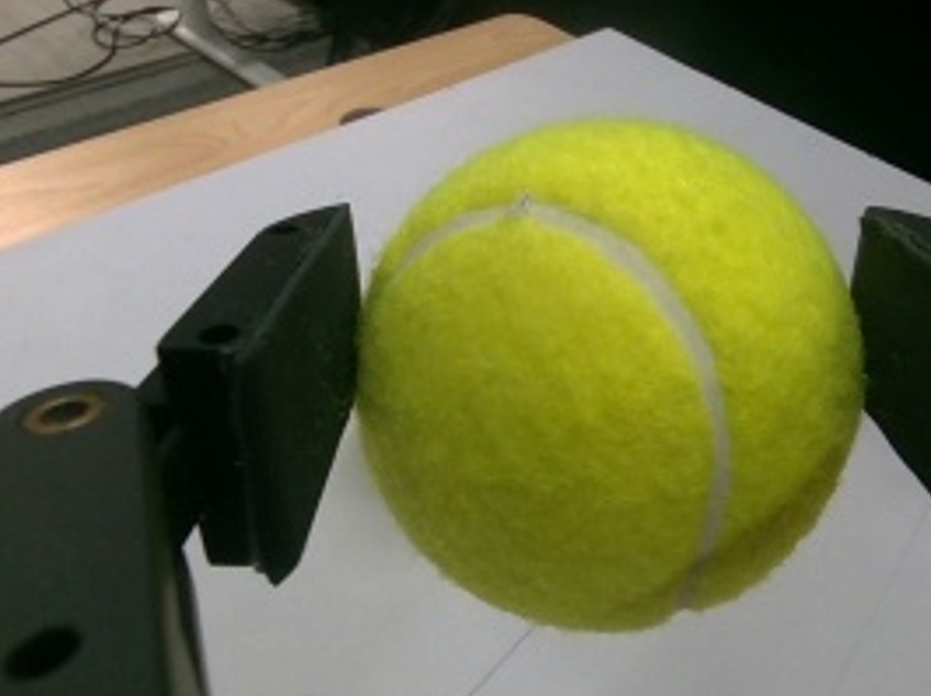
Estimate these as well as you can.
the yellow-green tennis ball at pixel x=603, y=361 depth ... 8.4 centimetres
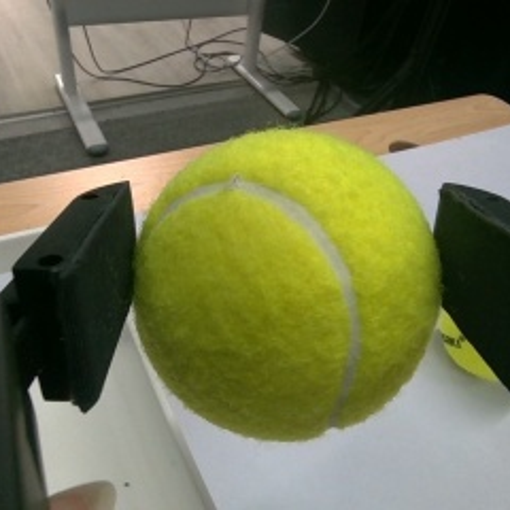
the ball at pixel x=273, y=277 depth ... 8.3 centimetres
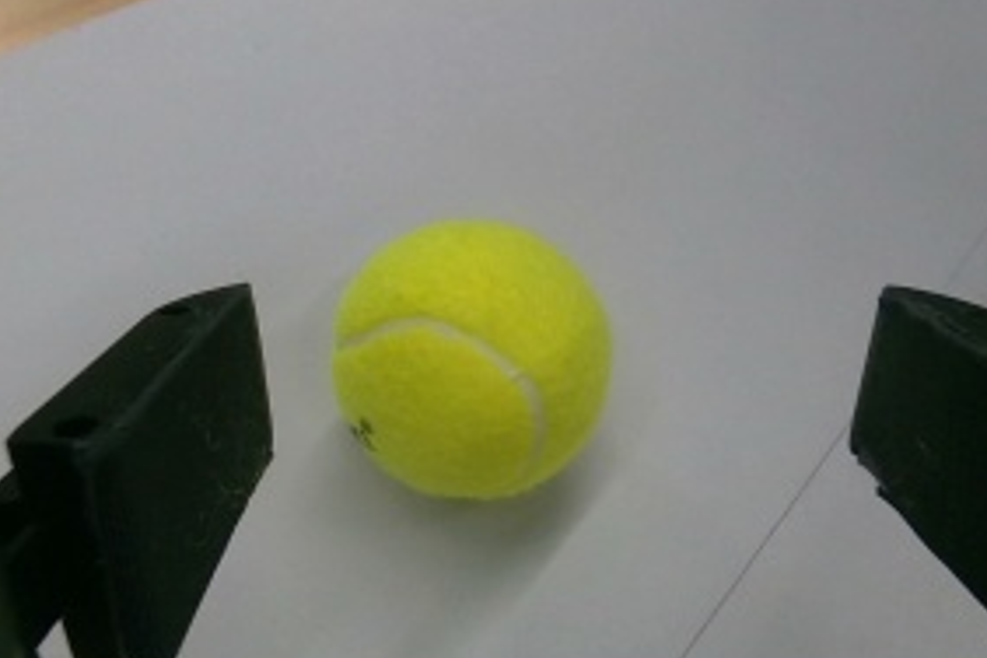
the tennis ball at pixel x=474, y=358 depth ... 15.4 centimetres
